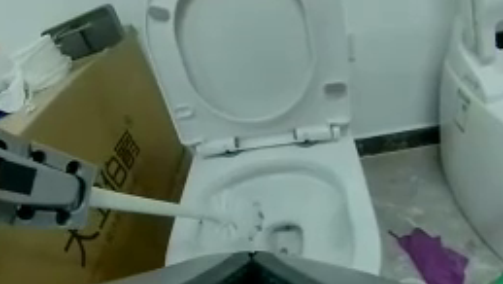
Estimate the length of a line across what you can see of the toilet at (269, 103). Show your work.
Real size ≈ 34.9 cm
Endpoints: (171, 114), (347, 96)
Apparent size = √((347 − 171)² + (114 − 96)²) = 177 px
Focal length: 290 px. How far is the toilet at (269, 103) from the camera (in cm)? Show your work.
Distance from the camera = focal length × real size ÷ apparent size = 290 × 34.9 ÷ 177 = 57.2 cm
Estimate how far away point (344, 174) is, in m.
0.525
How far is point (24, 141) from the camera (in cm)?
18.8
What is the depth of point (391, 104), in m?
0.923
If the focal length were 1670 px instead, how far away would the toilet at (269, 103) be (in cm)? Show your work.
Distance from the camera = focal length × real size ÷ apparent size = 1670 × 34.9 ÷ 177 = 329.3 cm
